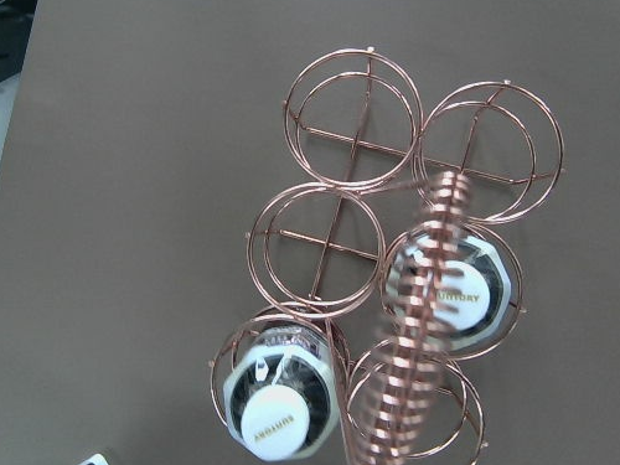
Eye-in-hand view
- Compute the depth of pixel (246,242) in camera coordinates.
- 47.9 cm.
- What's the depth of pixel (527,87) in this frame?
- 44.9 cm.
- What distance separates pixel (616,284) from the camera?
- 44.8 cm.
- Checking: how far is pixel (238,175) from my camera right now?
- 47.6 cm.
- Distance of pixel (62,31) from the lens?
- 48.6 cm.
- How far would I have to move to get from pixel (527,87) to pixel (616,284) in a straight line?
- 16.8 cm.
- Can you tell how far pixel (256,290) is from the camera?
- 47.9 cm.
